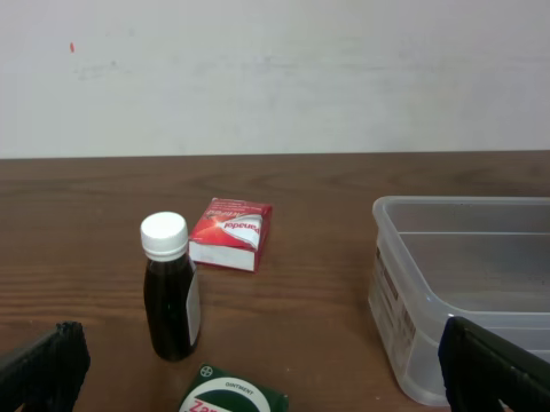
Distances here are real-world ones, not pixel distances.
<question>distance from point 1,28 to point 166,112? A rough figure will do.</question>
<answer>approximately 9 inches</answer>
<question>distance from point 406,228 to point 190,260? A rough figure will do.</question>
<answer>approximately 7 inches</answer>
<question>distance from point 402,31 to point 75,17? A rough figure will do.</question>
<answer>approximately 18 inches</answer>
